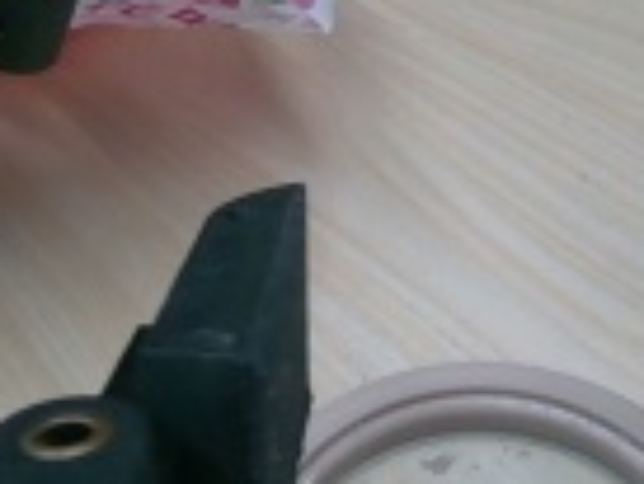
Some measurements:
**Question:** Now find how far the point at (604, 39) is from the point at (481, 415). Answer in inches.
**Answer:** 9.5

**Question:** Now find how far the point at (519, 129) is from the point at (542, 321). Answer in inches.
**Answer:** 3.2

**Question:** Now find how far the point at (307, 162) is from the point at (636, 321). Answer in inches.
**Answer:** 4.6

**Question:** Give me the depth of the point at (21, 115). Answer in inches.
**Answer:** 14.5

**Question:** Given the point at (636, 321) and the point at (604, 39), return the one farther from the camera.
**Answer:** point at (604, 39)

**Question:** Need the farther of the point at (542, 321) and the point at (481, 415) from the camera.
**Answer:** point at (542, 321)

